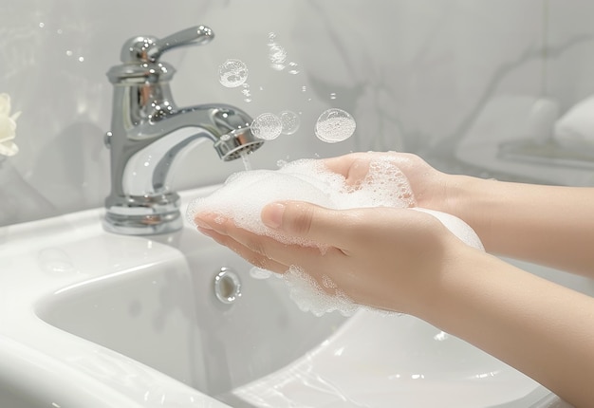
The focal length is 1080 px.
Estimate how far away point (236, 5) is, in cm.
94.6
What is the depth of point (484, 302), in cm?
59.8
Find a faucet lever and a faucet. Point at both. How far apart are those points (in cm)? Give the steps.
Faucet lever: at (163, 45), depth ≈ 78.9 cm
Faucet: at (160, 136), depth ≈ 80.4 cm
Difference across the image ≈ 6.6 cm
Depth difference = 80.4 − 78.9 = 1.5 cm
Distance = √(difference across the image² + depth difference²) = √(6.6² + 1.5²) = 6.8 cm
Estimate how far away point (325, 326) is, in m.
0.864
